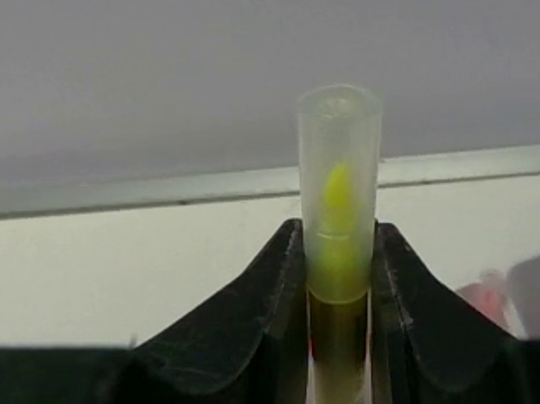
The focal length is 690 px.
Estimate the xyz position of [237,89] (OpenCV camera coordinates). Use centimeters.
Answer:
(-2.0, -7.2, 43.7)

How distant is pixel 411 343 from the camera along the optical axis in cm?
8.1

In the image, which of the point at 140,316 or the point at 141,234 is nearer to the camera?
the point at 140,316

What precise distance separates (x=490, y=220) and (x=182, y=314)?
20.9 cm

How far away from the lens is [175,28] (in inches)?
15.28

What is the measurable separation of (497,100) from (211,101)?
18.4 centimetres

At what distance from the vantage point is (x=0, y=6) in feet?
1.274

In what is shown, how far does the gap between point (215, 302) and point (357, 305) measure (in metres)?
0.036

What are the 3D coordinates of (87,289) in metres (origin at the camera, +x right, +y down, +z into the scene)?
(-0.128, 0.061, 0.508)

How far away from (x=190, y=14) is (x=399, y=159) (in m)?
0.180

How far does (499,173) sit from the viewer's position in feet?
1.424

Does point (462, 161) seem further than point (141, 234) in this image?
No

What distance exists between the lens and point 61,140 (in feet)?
1.735

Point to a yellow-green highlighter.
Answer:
(340,199)

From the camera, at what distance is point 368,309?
0.426 ft

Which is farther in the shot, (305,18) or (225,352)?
(305,18)

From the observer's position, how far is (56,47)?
0.419 m

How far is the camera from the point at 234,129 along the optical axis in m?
0.484
